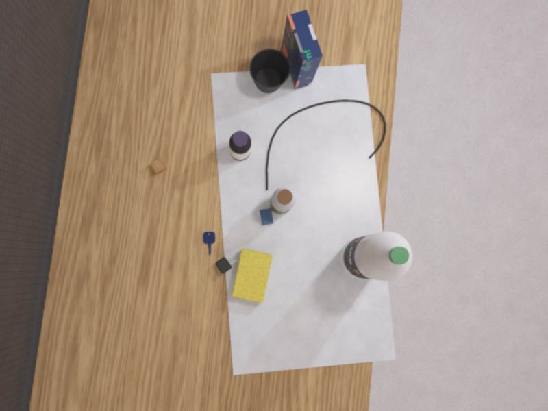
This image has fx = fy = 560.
Estimate depth: the sponge seen at [252, 275]. (in m)
around 1.18 m
Estimate depth: the bottle seen at [377, 257]. (in m)
around 0.96 m
Estimate depth: the spot at pixel [310, 310]. (in m)
around 1.21 m
Estimate depth: the block seen at [266, 216]. (in m)
around 1.21 m
